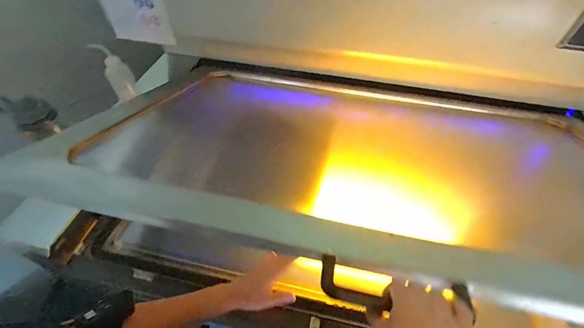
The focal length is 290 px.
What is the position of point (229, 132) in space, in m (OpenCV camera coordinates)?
(-0.243, -0.122, 1.122)

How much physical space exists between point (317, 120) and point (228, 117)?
0.36 m

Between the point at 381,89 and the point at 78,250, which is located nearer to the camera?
the point at 78,250

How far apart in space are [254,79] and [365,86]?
1.441 ft

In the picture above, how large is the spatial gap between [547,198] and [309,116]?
1.33 metres

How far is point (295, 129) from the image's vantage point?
3.857ft

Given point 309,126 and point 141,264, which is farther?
point 309,126

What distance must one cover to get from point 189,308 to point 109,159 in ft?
1.92

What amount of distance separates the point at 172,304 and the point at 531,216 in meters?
1.80

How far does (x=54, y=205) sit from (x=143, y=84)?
59.6cm

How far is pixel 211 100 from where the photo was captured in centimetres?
106.0

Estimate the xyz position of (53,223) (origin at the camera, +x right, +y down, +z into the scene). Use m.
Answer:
(-0.691, 0.171, 0.831)

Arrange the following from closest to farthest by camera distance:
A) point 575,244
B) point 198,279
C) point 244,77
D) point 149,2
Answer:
1. point 198,279
2. point 149,2
3. point 244,77
4. point 575,244

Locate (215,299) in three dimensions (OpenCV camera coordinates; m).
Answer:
(-0.141, 0.249, 0.529)

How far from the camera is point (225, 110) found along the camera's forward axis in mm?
1081

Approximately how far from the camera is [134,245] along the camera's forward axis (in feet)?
2.44

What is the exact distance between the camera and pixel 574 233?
4.422 ft

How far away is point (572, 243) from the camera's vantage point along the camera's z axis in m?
1.35

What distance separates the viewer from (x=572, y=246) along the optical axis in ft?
4.42

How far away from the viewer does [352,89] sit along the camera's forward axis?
1.15 metres

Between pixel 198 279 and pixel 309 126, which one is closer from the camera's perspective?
pixel 198 279

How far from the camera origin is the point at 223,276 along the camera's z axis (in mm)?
683

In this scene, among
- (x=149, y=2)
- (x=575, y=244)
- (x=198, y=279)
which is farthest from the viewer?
(x=575, y=244)
